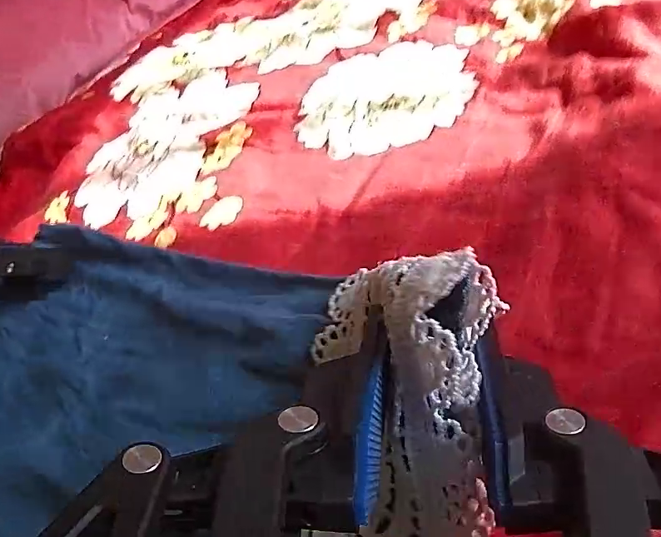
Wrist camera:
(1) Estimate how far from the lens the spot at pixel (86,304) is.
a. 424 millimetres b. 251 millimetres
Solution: b.
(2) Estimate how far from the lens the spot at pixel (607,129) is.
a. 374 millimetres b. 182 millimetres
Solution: b.
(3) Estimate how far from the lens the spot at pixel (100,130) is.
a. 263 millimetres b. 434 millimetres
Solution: b.
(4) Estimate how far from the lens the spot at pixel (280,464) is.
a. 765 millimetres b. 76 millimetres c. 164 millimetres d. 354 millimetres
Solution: b.
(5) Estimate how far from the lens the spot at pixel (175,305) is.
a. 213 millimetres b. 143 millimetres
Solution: a.
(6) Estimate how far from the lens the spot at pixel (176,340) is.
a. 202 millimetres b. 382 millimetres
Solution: a.
